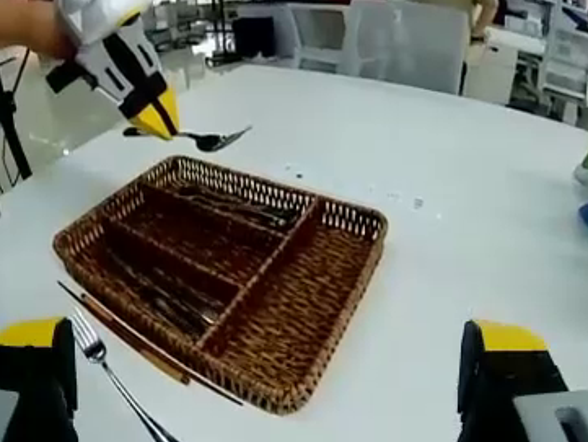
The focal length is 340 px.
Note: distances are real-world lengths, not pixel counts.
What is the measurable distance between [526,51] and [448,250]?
2745 millimetres

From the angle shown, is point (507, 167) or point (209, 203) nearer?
point (209, 203)

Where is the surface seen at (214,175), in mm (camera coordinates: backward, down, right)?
(-512, -69, -121)

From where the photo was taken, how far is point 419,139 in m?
0.735

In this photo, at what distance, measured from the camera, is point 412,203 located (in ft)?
1.783

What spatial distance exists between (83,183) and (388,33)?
3.475ft

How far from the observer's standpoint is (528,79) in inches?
90.75

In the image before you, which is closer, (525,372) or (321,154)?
(525,372)

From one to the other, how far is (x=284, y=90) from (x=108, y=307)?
0.818 meters

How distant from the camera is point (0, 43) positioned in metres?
0.216

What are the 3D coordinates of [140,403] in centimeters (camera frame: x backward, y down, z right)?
(-27.4, 18.1, -13.9)

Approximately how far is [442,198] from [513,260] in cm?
17.4

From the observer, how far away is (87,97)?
11.258 ft

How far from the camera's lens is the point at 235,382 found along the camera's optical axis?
0.274m

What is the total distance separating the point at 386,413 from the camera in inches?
10.94

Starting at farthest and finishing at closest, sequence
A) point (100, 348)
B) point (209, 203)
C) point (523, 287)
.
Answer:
point (209, 203) → point (523, 287) → point (100, 348)

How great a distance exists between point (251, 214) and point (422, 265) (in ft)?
0.801

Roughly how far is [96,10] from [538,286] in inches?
23.01

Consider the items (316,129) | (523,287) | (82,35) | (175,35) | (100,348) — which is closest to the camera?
(82,35)

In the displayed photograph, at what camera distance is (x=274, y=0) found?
152.71 inches

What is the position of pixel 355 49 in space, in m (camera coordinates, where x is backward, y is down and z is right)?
(-1.129, -0.613, 0.237)

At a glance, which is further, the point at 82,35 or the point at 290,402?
the point at 290,402

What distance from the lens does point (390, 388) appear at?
0.299m
